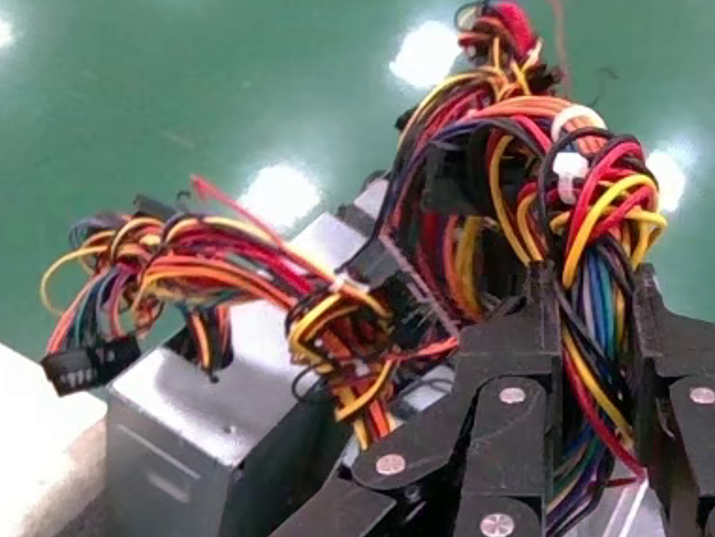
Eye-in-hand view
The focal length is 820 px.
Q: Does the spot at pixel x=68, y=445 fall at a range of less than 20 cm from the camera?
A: no
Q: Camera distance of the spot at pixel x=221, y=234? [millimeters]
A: That's 363 mm.
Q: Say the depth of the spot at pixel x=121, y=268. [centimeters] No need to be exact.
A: It's roughly 46 cm from the lens.
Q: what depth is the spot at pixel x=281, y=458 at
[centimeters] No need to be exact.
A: Looks like 41 cm.
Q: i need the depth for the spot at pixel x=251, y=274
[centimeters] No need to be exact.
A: I'd say 36 cm.
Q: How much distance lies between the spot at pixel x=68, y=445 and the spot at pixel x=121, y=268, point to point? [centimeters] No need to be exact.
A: 9 cm or so.
